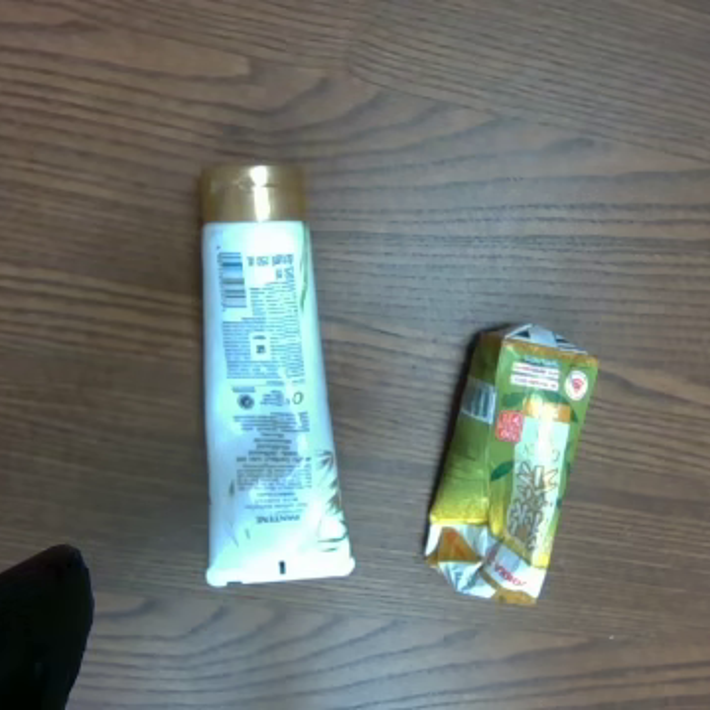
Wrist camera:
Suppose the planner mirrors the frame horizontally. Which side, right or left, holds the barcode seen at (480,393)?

left

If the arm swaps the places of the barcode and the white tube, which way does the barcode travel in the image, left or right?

left

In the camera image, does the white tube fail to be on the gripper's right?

yes

